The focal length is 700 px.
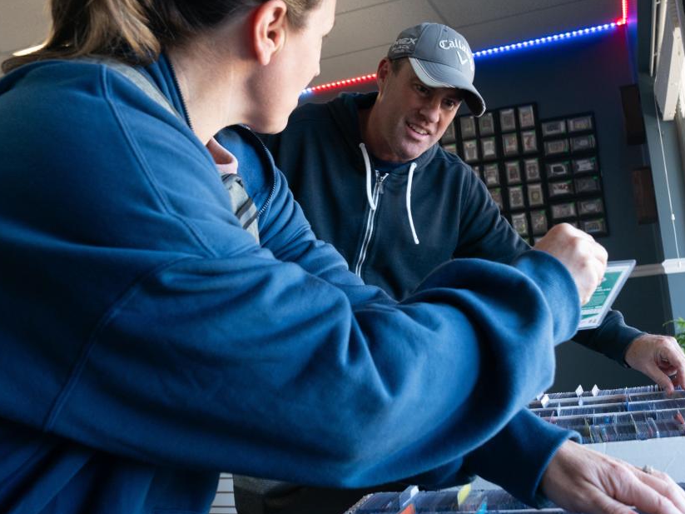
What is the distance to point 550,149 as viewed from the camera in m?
4.89

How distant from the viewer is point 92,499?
60cm

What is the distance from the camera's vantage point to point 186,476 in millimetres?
657

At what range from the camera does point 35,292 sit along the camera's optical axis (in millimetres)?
513

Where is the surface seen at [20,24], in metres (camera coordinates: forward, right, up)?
(3.98, -1.80, 1.30)

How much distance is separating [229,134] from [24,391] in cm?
58

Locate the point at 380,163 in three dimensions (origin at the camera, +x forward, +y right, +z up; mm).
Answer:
(1835, 102, 246)

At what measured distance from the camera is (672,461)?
87 cm

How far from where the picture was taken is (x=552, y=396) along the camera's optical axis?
49.5 inches

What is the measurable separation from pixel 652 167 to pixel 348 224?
10.4ft

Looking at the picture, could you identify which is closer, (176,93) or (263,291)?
(263,291)

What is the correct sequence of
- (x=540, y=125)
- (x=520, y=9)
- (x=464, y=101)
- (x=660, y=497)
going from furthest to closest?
(x=540, y=125), (x=520, y=9), (x=464, y=101), (x=660, y=497)

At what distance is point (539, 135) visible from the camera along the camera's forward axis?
194 inches

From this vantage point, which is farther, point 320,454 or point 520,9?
point 520,9

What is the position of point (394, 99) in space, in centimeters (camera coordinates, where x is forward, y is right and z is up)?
(178, 14, 40)

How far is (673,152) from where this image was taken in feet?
14.2

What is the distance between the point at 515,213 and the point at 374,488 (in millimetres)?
4200

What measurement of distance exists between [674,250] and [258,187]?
3915 millimetres

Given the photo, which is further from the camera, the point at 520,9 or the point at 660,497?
the point at 520,9

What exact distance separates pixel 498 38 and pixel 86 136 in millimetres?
4560

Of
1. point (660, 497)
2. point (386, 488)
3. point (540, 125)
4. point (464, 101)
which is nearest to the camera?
point (660, 497)

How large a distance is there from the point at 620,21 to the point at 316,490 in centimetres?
439

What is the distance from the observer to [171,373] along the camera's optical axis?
51 centimetres
